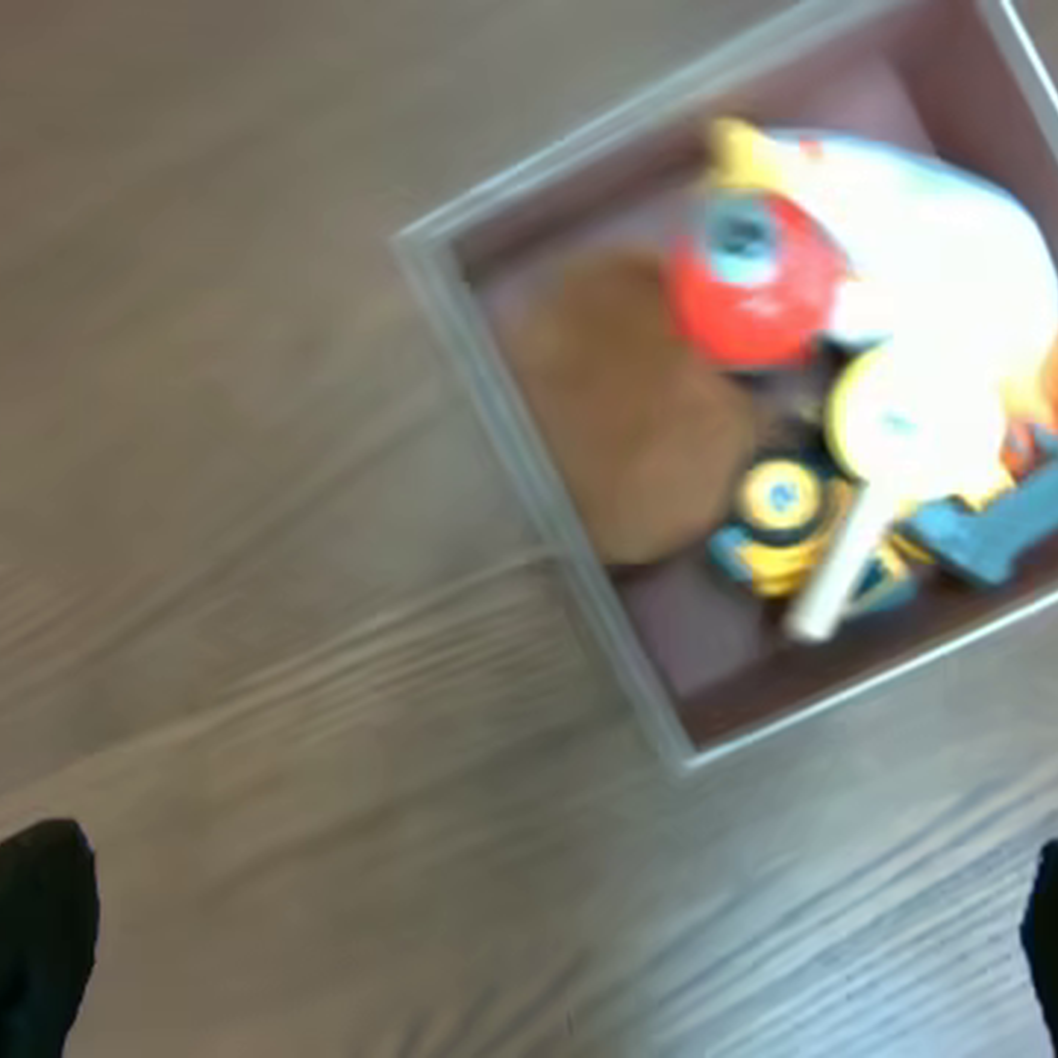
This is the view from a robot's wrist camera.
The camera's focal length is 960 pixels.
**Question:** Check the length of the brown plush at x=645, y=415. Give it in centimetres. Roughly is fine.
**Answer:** 10

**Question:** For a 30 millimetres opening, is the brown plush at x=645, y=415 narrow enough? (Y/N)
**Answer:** N

